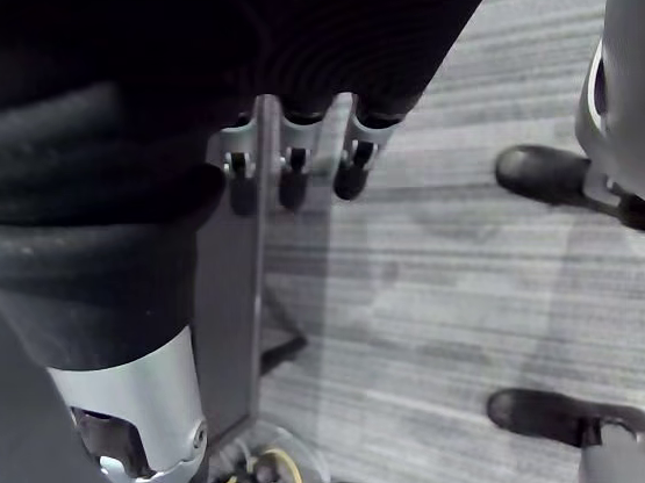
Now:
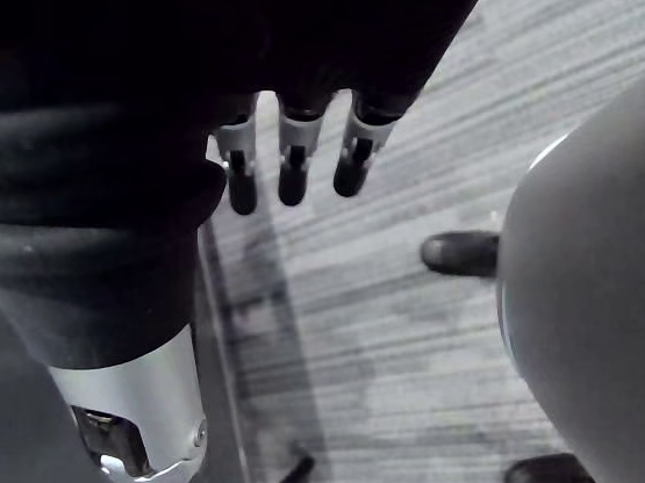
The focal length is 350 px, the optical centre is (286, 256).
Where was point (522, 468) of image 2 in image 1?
[510, 394]
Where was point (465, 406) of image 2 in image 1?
[477, 328]
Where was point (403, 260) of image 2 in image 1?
[473, 167]
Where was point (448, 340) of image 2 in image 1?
[486, 262]
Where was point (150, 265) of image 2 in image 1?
on the gripper
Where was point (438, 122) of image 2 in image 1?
[577, 13]
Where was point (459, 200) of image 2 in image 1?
[564, 113]
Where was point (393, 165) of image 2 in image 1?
[502, 53]
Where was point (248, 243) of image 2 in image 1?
hidden
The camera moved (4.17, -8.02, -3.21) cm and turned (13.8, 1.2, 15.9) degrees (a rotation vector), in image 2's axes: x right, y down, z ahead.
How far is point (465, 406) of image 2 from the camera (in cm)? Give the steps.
In image 1: (477, 328)
Lens distortion: small
With the camera's turn undone = (477, 328) rotated by (-13.8, -1.2, -15.9) degrees = (504, 360)
Shift in y = 360 - 406 = -46 px
Pixels from centre = 360 - 256 = 104 px
Depth = (focal length * move down - pixels from centre * move ahead) / shift = (350 * (-8.02) - 104 * (-3.21)) / (-46) = (-2807 - (-333.84)) / (-46) = -2473.16 / (-46) = 53.8 cm
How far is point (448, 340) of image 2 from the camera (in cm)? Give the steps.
In image 1: (486, 262)
Lens distortion: small
With the camera's turn undone = (486, 262) rotated by (-13.8, -1.2, -15.9) degrees = (485, 291)
Shift in y = 291 - 340 = -49 px
Pixels from centre = 291 - 256 = 35 px
Depth = (focal length * move down - pixels from centre * move ahead) / shift = (350 * (-8.02) - 35 * (-3.21)) / (-49) = (-2807 - (-112.35)) / (-49) = -2694.65 / (-49) = 55.0 cm
